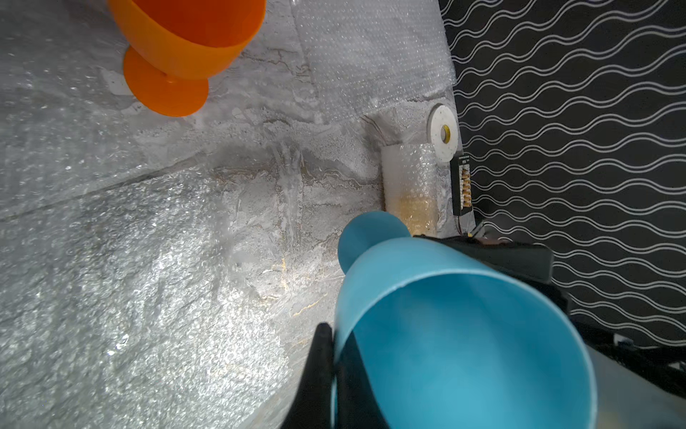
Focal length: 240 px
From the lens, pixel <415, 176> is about 39 cm away.
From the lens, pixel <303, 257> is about 36 cm away.
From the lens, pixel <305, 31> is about 35 cm away.
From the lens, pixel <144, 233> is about 25 cm away.
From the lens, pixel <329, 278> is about 39 cm away.
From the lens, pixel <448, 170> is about 60 cm away.
